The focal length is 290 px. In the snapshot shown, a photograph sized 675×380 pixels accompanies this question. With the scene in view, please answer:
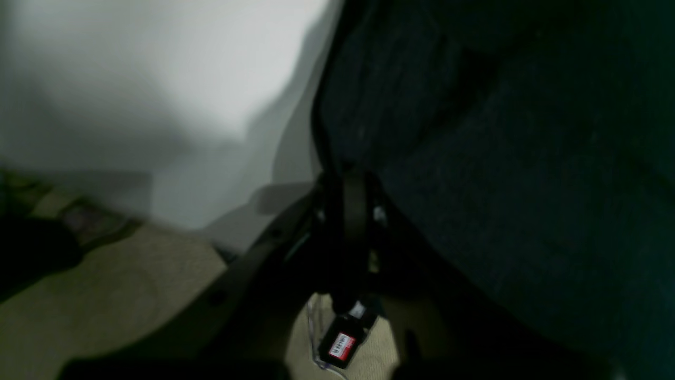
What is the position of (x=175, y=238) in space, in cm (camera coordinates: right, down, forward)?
(-45.8, 12.3, 77.9)

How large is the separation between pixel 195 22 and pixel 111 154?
0.201ft

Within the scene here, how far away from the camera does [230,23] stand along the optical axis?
0.110m

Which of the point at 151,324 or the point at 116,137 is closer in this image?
the point at 116,137

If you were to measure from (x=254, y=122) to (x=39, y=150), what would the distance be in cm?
8.2

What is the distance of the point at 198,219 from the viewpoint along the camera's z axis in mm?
123

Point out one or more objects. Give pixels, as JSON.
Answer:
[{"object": "T-shirt", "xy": [528, 159]}]

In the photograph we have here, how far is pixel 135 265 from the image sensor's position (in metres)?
0.762

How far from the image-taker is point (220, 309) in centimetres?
5.9

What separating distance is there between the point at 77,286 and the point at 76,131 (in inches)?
35.47

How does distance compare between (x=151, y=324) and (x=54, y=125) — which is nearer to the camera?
(x=54, y=125)

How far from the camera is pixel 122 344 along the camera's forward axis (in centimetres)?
77.0

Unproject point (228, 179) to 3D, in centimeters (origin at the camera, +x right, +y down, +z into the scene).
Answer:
(-4.9, -0.6, 12.2)

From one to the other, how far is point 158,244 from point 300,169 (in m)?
0.817

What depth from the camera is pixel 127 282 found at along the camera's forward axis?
761mm

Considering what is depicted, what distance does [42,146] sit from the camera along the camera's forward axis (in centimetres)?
10.8

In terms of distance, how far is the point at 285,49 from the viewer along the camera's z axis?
0.382 ft
